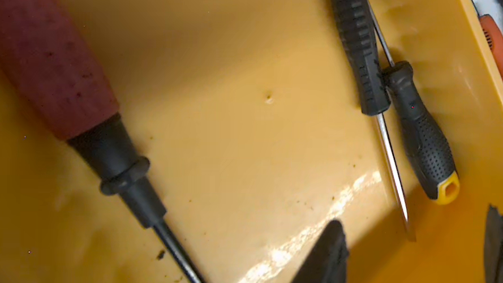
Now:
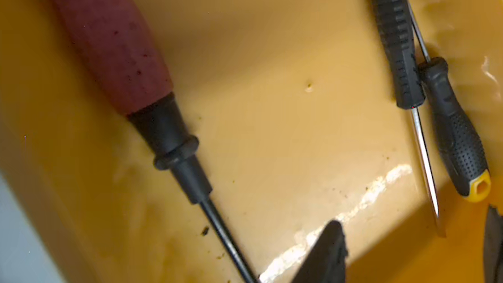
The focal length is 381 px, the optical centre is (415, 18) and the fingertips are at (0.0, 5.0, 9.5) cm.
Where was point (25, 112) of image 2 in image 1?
out of view
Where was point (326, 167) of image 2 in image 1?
[290, 179]
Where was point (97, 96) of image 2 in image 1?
[32, 122]
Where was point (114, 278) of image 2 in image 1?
out of view
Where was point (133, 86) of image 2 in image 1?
[73, 109]
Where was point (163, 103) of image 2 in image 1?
[108, 124]
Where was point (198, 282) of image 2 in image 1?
out of view
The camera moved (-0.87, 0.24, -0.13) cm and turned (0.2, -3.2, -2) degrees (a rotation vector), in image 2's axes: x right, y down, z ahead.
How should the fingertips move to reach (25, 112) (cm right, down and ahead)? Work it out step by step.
In image 1: out of view, so can't triangulate
Depth by eye ≈ 9.5 cm
Right of the camera ≈ -9.8 cm
Down from the camera ≈ 2.2 cm
From the fingertips = (right, down, depth) − fingertips = (-9.8, 2.2, 9.5) − (0.0, 5.0, 9.5) = (-9.8, -2.8, 0.0) cm
If I closed now, would that point be between the fingertips? no
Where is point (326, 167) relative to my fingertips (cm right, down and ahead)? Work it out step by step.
In image 1: (290, 179)
Lens distortion: small
Corrected for the turn = (290, 179) rotated by (-0.2, 3.2, 2) degrees = (308, 174)
Parallax in x = 308 − 326 = -18 px
Pixels from centre = 308 − 415 = -107 px
Depth = (focal length × move right − pixels from centre × move ahead) / parallax = (381 × (-0.87) − (-107) × (-0.13)) / (-18) = (-331.47 − 13.91) / (-18) = -345.38 / (-18) = 19.2 cm
Right of the camera ≈ -4.5 cm
Down from the camera ≈ 7.0 cm
From the fingertips = (right, down, depth) − fingertips = (-4.5, 7.0, 19.2) − (0.0, 5.0, 9.5) = (-4.5, 2.0, 9.7) cm
If I closed now, would that point be between the fingertips? no
